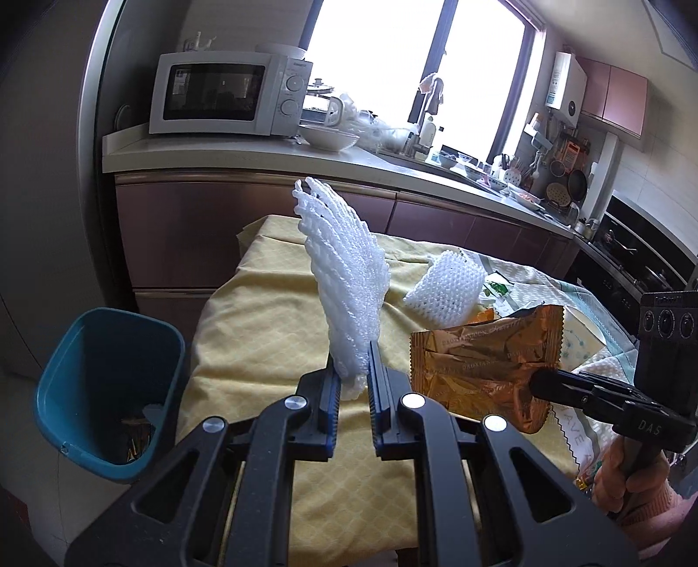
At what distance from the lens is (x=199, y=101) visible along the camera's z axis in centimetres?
51.1

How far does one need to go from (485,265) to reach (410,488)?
0.452 meters

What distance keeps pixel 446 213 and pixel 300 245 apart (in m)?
0.565

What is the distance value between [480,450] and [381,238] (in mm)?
424

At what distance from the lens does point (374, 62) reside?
0.961m

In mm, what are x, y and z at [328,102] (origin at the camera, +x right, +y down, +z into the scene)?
(-91, -708, 882)

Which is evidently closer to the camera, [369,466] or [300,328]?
[369,466]

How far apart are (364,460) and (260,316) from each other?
0.521 feet

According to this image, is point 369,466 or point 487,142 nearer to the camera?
point 369,466

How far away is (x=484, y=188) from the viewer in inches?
45.02

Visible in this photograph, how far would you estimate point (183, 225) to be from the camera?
1.716 feet

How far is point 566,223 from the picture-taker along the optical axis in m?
1.407

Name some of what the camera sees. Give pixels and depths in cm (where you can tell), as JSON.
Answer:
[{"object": "yellow tablecloth", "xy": [262, 340], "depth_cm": 22.2}, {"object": "teal bin", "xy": [109, 384]}, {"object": "white foam fruit net", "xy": [345, 279]}, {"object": "microwave", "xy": [227, 94], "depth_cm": 52.7}]

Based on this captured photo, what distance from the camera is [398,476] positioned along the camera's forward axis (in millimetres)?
153

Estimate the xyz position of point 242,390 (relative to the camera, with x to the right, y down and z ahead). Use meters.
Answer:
(-0.081, 0.080, 0.177)

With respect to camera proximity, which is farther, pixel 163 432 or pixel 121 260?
pixel 121 260

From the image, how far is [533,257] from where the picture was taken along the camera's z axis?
3.781 ft

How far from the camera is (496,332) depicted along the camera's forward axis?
151 mm
